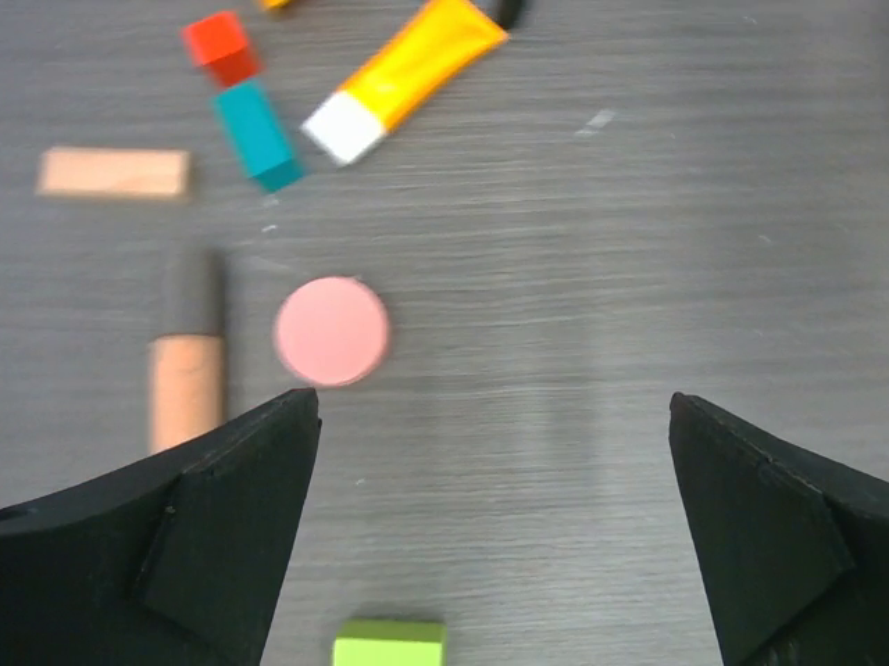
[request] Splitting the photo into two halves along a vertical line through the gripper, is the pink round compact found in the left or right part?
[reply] left
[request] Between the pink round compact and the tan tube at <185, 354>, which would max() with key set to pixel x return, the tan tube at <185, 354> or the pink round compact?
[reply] the pink round compact
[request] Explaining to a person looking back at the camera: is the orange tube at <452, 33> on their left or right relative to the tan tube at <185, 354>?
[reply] left
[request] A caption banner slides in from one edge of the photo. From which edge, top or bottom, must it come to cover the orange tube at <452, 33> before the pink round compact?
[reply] top
